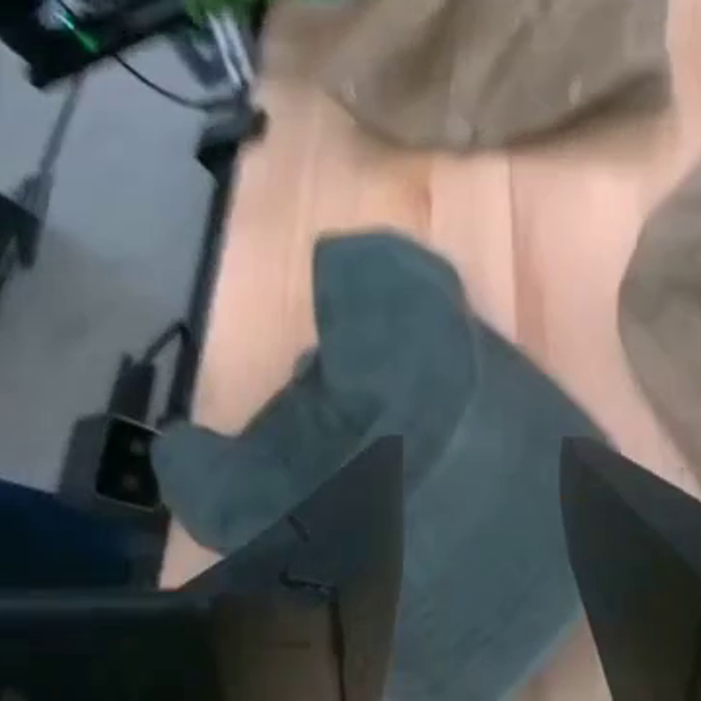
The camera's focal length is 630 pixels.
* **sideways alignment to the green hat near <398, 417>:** Left: 2.3 centimetres.
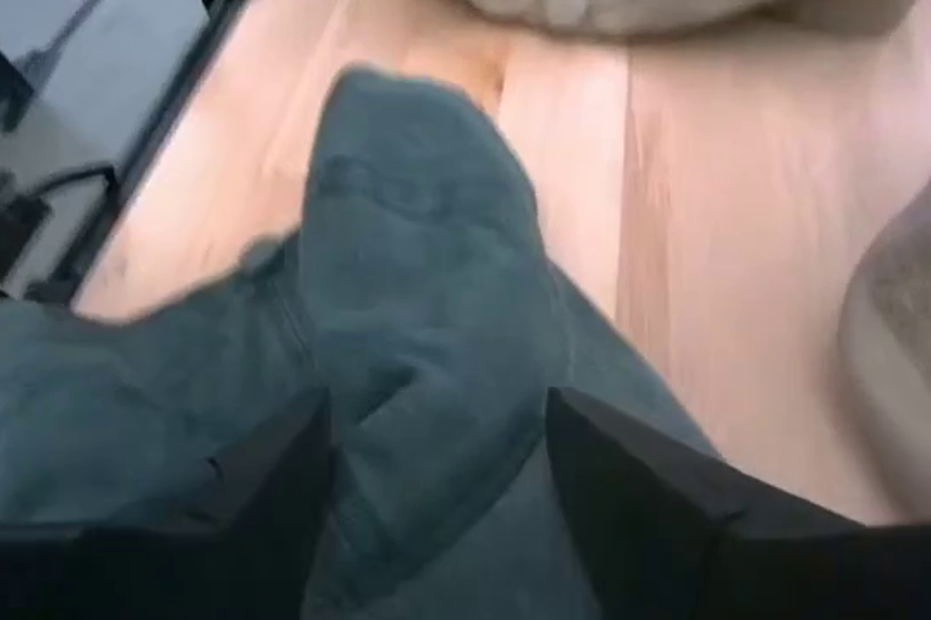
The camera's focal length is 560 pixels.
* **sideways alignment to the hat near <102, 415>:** Left: 7.7 centimetres.
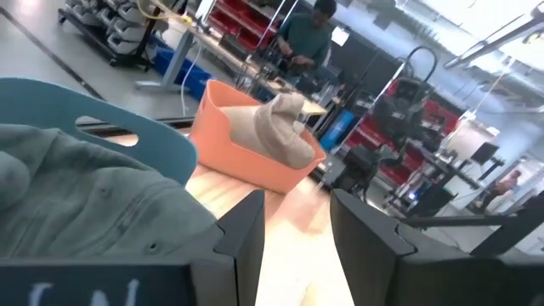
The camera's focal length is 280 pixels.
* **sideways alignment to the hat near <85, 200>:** Left: 13.8 centimetres.
